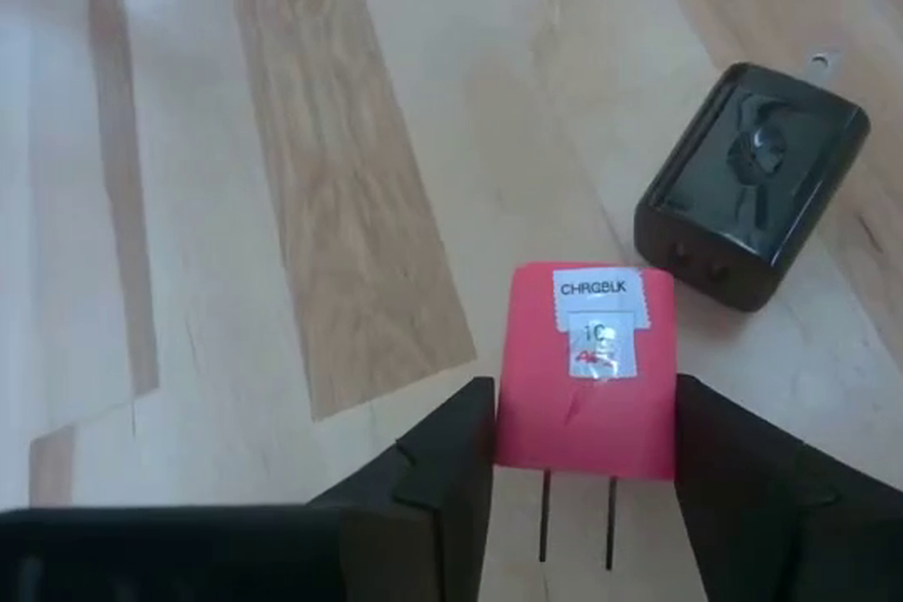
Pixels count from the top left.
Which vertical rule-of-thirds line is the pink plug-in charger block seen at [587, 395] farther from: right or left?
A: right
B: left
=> B
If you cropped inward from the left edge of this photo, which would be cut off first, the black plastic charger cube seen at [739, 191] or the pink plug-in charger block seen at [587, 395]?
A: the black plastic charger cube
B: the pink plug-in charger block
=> B
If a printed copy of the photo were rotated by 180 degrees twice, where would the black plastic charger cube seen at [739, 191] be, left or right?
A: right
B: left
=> A
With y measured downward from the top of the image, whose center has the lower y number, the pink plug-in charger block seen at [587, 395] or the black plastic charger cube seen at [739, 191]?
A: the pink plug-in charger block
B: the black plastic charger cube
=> B
